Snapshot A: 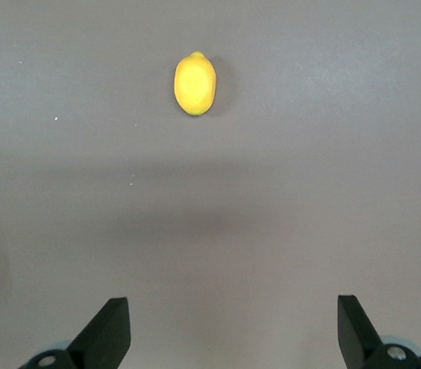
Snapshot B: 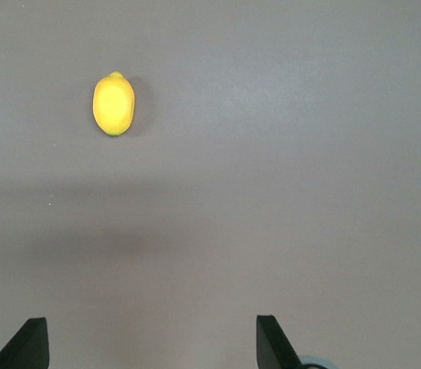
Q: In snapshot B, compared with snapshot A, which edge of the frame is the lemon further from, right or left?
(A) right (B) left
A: A
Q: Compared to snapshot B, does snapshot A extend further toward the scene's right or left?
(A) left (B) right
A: A
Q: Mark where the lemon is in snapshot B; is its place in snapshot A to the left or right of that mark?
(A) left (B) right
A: B
